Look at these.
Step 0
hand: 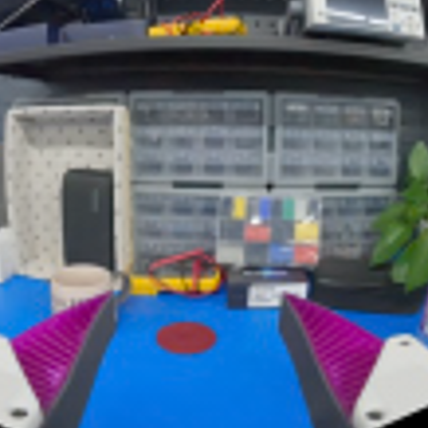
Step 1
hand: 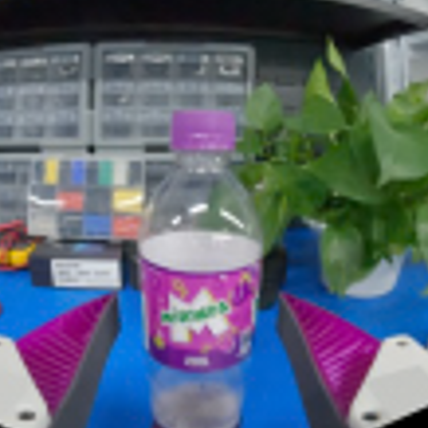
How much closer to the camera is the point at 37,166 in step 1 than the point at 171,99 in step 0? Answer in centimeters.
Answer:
13.0
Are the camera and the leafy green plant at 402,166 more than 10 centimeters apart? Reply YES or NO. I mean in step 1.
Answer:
YES.
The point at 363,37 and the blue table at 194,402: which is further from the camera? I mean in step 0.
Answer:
point at 363,37
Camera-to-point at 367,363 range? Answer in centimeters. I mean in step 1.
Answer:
9.6
